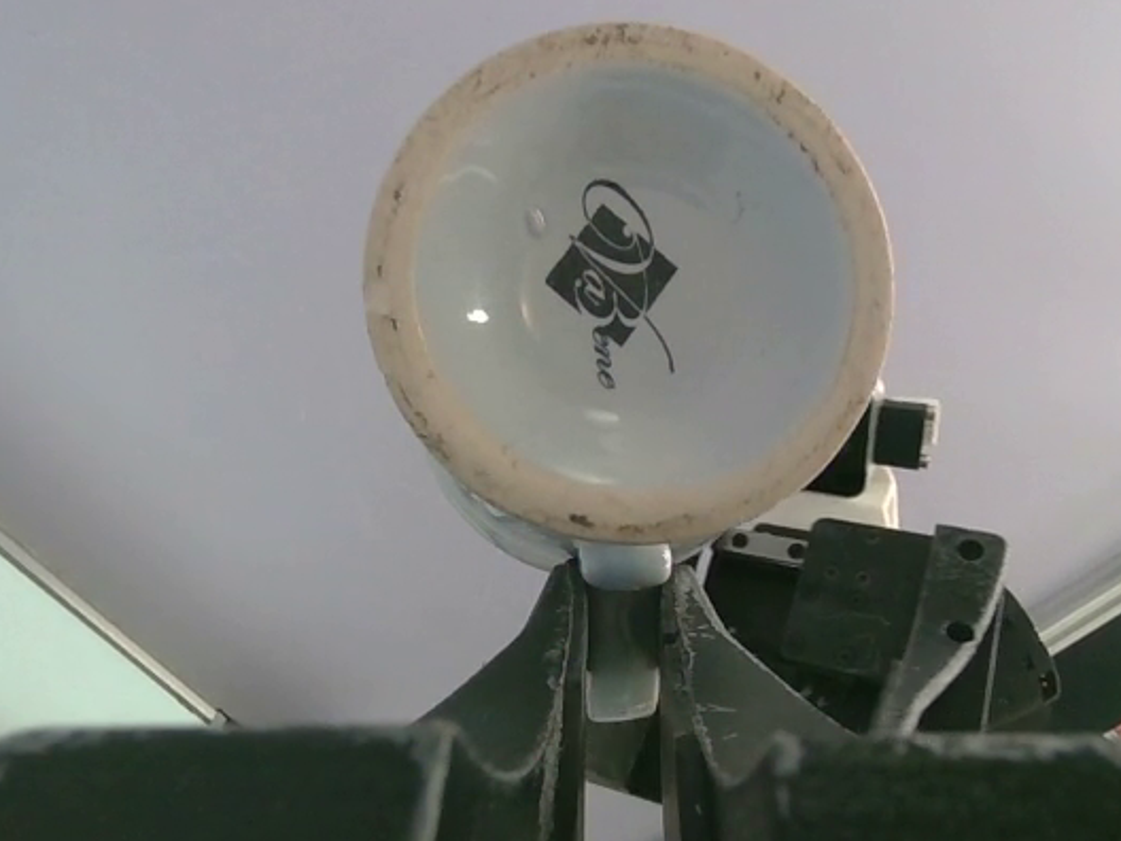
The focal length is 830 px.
The mug @ 633,292 has a width of 0.059 m.
